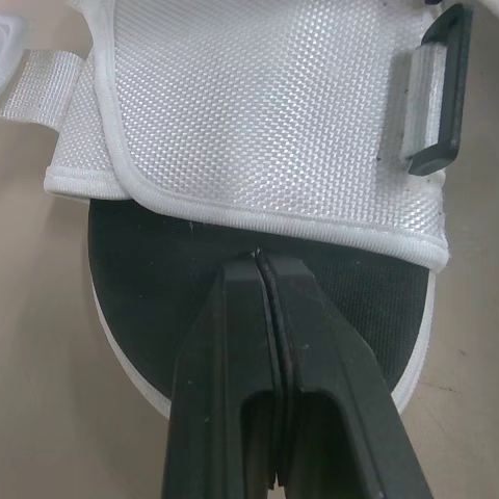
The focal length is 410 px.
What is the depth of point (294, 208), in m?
0.094
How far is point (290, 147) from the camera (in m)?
0.098
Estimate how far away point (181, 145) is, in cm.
10.5
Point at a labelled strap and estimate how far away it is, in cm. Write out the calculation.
Pixel: (37, 98)
Edge pixels: (26, 121), (50, 50)
Size in the image = √((50 − 26)² + (121 − 50)²) = 75 px
Actual size ≈ 2.3 cm
Distance from the camera = focal length × actual size ÷ size in the image = 410 × 2.3 ÷ 75 = 12.6 cm
